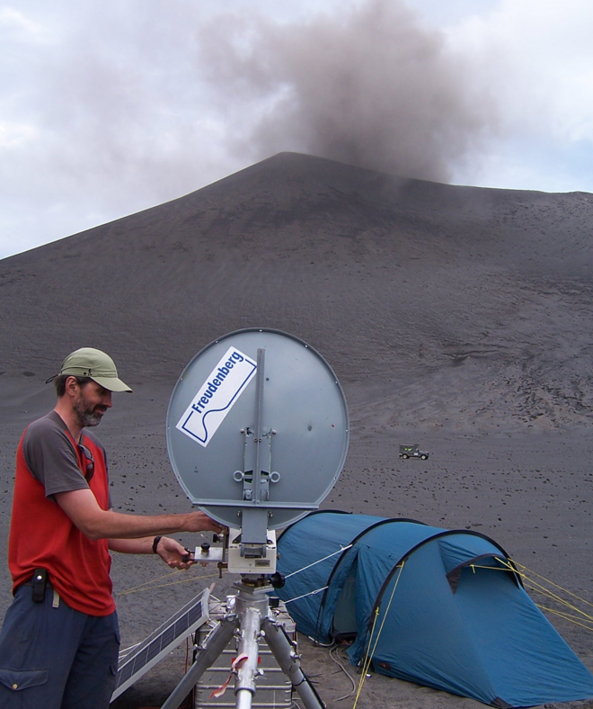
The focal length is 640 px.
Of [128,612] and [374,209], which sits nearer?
[128,612]

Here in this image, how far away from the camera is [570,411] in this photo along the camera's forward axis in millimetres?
28746

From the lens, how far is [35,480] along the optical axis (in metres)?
2.19

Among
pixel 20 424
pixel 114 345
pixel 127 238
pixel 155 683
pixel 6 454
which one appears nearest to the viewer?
pixel 155 683

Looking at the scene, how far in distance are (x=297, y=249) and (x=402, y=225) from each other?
12066 mm

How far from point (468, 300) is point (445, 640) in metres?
40.8

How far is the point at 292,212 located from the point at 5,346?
3060 centimetres

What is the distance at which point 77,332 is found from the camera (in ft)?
128

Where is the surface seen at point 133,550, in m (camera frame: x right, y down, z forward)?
(-0.67, 0.80, 2.62)

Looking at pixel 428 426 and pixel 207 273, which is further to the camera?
pixel 207 273

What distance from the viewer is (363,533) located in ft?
21.2

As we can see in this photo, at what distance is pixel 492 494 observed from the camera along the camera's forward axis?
51.9ft

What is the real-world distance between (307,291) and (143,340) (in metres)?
12.5

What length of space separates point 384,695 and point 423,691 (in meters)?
0.35

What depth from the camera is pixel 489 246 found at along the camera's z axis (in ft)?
182

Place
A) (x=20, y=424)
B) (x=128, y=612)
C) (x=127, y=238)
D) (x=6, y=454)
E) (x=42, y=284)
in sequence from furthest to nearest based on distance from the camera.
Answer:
(x=127, y=238) → (x=42, y=284) → (x=20, y=424) → (x=6, y=454) → (x=128, y=612)

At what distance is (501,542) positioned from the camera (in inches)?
446

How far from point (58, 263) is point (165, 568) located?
150 feet

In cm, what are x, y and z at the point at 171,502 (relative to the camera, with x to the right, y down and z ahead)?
(-263, 310, 1342)

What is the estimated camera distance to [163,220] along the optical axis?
58.3m

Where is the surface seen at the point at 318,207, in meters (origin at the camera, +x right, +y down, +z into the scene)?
(2.11, -14.01, 60.77)

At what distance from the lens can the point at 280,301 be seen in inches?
1706

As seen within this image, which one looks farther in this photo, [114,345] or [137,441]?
[114,345]
